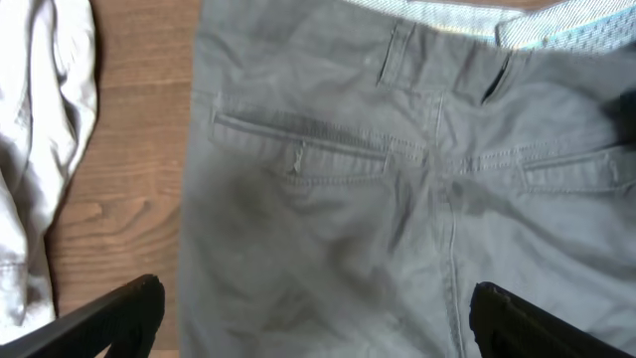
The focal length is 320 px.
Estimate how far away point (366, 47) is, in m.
0.248
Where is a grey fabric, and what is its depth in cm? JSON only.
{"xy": [411, 163], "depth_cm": 25.2}
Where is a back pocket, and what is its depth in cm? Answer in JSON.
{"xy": [599, 172], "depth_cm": 25.0}
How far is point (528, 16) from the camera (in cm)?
24.4
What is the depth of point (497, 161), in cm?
25.1
